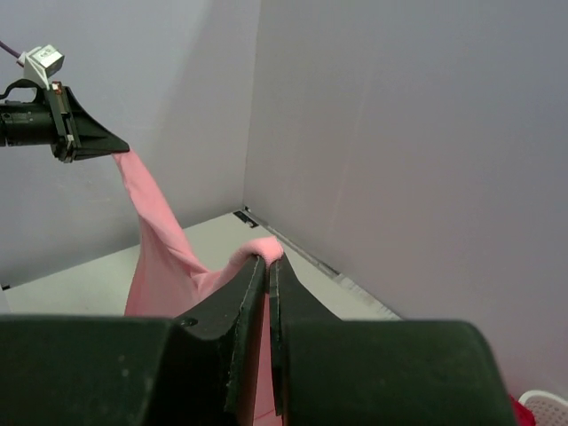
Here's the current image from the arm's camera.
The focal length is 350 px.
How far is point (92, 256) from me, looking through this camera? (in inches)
38.5

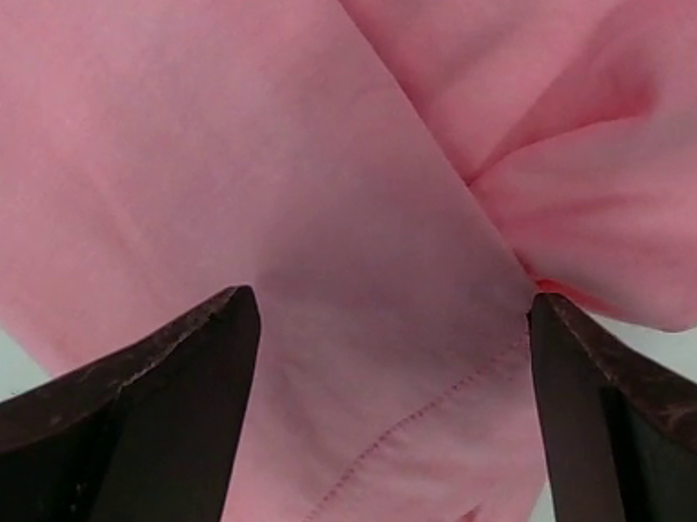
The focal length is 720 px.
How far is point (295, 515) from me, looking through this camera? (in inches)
7.5

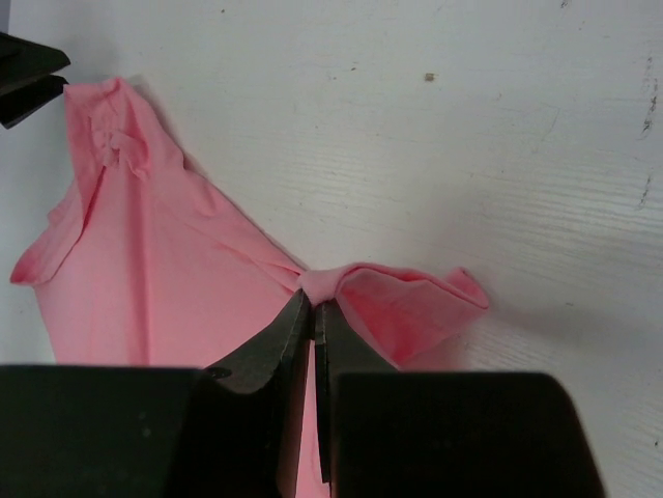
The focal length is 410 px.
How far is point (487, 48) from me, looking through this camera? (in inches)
8.6

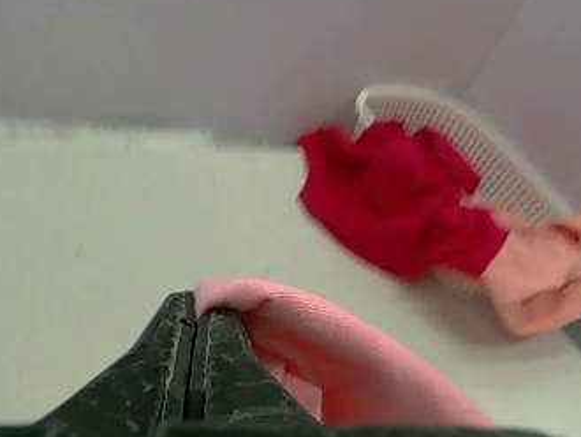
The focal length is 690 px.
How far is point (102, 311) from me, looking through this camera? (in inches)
25.4

